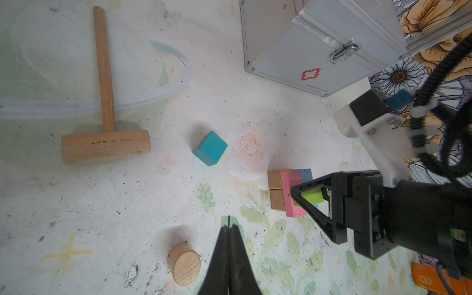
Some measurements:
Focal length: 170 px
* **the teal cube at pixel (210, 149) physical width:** 32 millimetres
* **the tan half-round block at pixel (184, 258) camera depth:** 172 millimetres
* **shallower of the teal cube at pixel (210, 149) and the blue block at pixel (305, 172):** the teal cube
